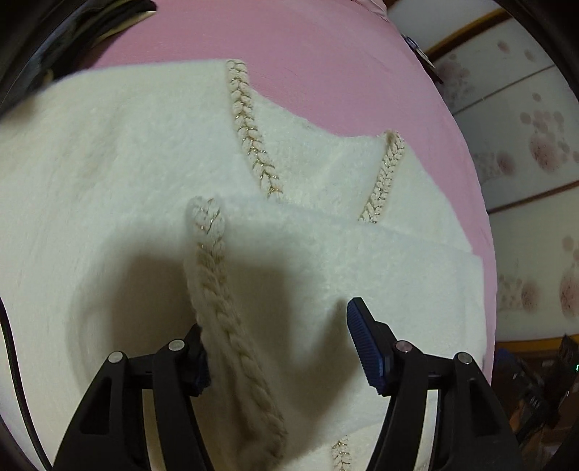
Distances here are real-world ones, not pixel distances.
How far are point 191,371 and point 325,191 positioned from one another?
0.128 metres

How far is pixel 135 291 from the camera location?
85 millimetres

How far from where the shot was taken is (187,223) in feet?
0.329

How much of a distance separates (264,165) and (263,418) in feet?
0.431

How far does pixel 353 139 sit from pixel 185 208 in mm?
143

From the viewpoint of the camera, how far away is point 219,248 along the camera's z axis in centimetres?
10.3

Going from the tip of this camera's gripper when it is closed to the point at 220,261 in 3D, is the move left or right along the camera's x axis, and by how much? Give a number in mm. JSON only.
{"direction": "left", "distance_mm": 32}

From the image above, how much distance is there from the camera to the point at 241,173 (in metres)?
0.120

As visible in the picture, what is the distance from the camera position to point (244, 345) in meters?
0.083

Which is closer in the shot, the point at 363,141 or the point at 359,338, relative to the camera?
the point at 359,338

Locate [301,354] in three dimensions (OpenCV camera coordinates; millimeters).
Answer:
(7, 58, 110)

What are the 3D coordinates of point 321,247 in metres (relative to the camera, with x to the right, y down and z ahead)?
(0.019, 0.001, 0.126)

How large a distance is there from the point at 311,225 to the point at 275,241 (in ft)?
0.080

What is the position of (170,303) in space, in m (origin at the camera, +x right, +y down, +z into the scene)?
(-0.055, 0.027, 0.092)

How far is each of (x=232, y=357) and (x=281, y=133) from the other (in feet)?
0.444

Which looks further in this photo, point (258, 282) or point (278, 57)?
point (278, 57)

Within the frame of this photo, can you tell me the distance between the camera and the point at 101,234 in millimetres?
79

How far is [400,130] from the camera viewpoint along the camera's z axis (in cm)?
22.9

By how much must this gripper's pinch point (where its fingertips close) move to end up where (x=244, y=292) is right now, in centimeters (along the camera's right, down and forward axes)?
(-2.1, -1.3, -2.6)

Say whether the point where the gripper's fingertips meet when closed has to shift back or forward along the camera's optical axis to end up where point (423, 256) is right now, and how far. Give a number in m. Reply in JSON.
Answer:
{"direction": "forward", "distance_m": 0.051}

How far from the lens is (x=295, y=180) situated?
0.446ft

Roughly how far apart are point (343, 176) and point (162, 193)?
0.120 metres

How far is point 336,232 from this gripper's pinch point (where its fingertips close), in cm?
5.3

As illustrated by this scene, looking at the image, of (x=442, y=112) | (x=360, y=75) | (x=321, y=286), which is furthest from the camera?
(x=442, y=112)

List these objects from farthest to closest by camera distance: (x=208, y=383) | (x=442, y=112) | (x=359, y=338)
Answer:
(x=442, y=112) > (x=359, y=338) > (x=208, y=383)

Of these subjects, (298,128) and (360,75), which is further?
(360,75)

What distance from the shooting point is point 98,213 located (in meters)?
0.079
